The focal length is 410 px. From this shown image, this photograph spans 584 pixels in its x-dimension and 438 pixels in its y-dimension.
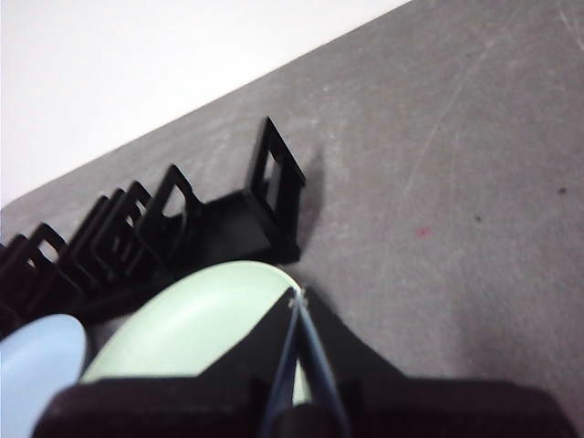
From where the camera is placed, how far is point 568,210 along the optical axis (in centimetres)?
25.4

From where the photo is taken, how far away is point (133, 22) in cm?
72.2

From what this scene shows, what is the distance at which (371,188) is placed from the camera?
0.362m

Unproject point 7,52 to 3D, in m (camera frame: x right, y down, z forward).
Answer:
(-0.541, -0.307, 0.760)

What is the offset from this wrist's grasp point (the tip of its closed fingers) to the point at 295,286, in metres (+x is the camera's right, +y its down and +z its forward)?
(-0.003, 0.020, 0.145)

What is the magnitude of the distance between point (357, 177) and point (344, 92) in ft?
0.646

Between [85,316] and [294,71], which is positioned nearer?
[85,316]

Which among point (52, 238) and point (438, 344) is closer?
point (438, 344)

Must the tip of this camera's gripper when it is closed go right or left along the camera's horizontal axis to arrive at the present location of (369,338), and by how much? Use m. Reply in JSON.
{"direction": "right", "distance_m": 0.043}

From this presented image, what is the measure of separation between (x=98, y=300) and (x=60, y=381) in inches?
2.98

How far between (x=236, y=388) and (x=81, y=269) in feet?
1.212

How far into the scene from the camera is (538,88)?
1.153 feet

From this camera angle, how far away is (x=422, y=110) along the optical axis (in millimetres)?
414

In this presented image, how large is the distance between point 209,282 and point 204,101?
56.0cm

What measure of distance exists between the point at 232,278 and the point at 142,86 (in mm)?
607

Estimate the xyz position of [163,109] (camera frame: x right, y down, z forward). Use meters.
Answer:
(-0.270, -0.216, 0.824)

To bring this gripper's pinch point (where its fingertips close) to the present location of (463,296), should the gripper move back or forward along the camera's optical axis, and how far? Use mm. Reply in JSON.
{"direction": "forward", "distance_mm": 111}

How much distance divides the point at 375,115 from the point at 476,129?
5.03 inches

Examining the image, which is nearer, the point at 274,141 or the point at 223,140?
the point at 274,141

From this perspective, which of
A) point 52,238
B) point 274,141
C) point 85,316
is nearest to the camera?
point 274,141

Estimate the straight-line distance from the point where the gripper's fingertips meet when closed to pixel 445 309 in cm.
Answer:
14.3

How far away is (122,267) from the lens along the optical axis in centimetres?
38.8

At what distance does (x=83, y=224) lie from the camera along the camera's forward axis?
41.0 cm

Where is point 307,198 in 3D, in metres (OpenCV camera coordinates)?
(0.008, -0.019, 0.399)

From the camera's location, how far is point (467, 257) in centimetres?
26.3

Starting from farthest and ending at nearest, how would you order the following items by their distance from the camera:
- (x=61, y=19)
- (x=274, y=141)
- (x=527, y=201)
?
(x=61, y=19), (x=274, y=141), (x=527, y=201)

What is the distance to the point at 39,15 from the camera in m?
0.717
